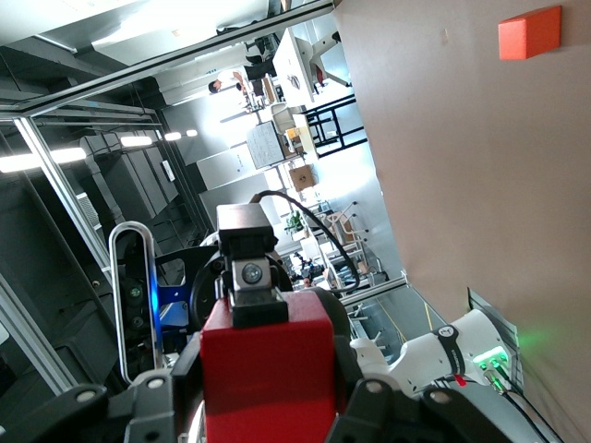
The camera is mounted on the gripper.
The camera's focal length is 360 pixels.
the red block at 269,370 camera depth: 0.134 m.
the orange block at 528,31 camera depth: 0.453 m.
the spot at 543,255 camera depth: 0.638 m.
